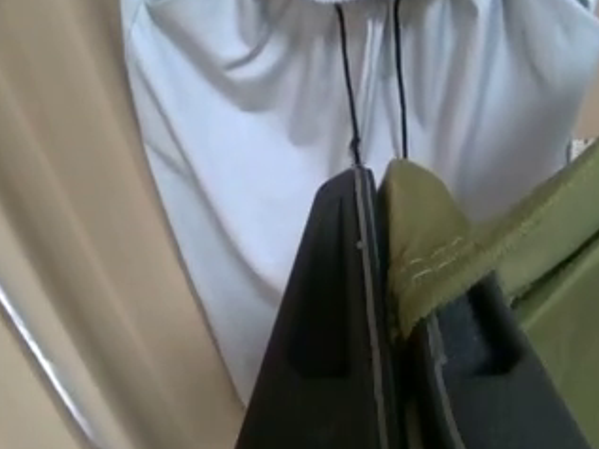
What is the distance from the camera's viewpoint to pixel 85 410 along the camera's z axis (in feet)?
2.695

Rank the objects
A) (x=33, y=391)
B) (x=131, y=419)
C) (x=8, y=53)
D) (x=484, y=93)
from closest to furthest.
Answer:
(x=484, y=93) < (x=8, y=53) < (x=33, y=391) < (x=131, y=419)

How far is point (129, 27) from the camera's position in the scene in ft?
2.026

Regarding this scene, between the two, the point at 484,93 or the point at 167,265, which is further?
the point at 167,265

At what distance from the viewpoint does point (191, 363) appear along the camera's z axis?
36.10 inches

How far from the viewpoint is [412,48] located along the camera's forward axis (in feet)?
1.749

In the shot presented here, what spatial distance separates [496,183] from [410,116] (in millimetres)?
102

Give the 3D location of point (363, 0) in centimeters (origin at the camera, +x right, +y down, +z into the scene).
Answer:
(5.4, -18.5, 50.6)

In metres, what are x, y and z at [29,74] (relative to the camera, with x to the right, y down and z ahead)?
(-0.270, -0.152, 0.637)

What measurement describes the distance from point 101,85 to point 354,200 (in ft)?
1.921

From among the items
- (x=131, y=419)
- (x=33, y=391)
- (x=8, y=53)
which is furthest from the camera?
(x=131, y=419)

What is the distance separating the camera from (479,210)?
59.6 centimetres

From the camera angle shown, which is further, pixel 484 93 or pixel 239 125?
pixel 239 125

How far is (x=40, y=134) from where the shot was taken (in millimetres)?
684

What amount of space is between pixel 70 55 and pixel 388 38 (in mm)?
311

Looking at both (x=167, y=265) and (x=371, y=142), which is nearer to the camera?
(x=371, y=142)

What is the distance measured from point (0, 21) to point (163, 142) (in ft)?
0.619

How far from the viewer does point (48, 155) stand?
700 mm

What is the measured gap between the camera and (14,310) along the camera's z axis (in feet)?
2.284

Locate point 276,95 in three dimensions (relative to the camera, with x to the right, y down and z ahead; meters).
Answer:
(-0.022, -0.136, 0.646)

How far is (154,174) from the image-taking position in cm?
71.1

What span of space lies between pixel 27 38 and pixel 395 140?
1.212 ft

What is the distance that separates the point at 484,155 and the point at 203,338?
0.496 meters
